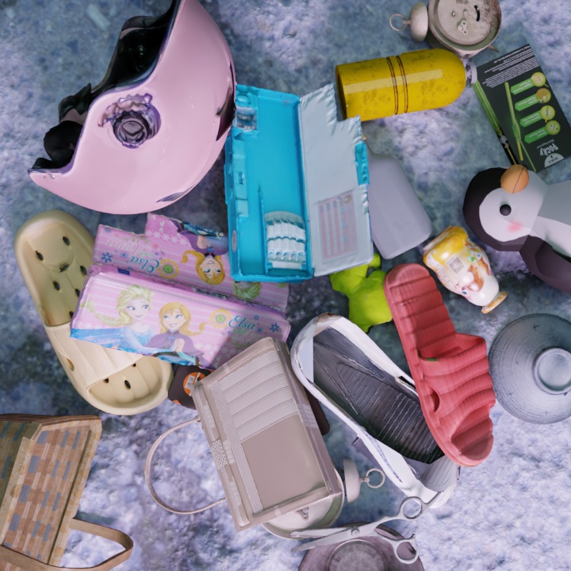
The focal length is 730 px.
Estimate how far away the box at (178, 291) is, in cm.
80.0
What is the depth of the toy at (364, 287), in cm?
86.9
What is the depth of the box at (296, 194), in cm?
83.7
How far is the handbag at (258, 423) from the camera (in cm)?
78.2
